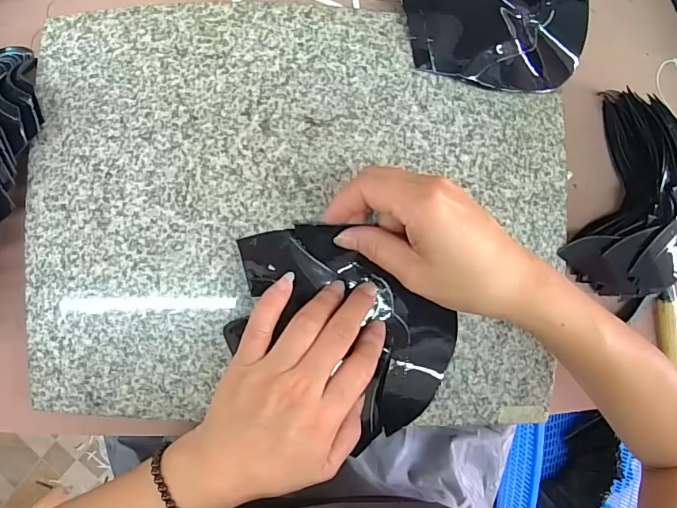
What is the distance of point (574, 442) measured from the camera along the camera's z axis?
822 mm

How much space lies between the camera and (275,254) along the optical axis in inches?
12.31

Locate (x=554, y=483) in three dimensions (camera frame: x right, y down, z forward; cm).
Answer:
(44.2, 41.5, 80.5)

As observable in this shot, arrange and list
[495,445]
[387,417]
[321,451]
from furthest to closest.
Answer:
[495,445], [387,417], [321,451]

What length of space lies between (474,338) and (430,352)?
0.131 feet

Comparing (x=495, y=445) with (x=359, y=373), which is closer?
(x=359, y=373)

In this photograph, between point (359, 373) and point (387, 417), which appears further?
point (387, 417)

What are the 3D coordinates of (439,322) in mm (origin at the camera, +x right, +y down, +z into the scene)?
(70, 45, 330)

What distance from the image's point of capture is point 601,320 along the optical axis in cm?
26.8

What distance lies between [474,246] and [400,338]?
94 mm

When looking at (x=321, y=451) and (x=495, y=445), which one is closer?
(x=321, y=451)

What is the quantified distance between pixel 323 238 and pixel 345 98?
0.101 metres

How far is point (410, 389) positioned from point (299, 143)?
0.590 ft

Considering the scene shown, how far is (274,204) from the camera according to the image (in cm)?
31.8

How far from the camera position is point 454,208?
0.260 meters

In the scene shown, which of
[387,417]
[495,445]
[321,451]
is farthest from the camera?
[495,445]

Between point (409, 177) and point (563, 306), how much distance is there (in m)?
0.116

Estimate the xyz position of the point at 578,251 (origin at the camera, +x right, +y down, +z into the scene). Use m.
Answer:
(0.187, -0.009, 0.346)

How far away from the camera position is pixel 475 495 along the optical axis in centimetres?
37.9

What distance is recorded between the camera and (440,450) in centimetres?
38.3

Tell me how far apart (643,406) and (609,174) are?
206 mm

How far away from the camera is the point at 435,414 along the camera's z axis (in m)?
0.335

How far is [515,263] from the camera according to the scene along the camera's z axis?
26.5 cm
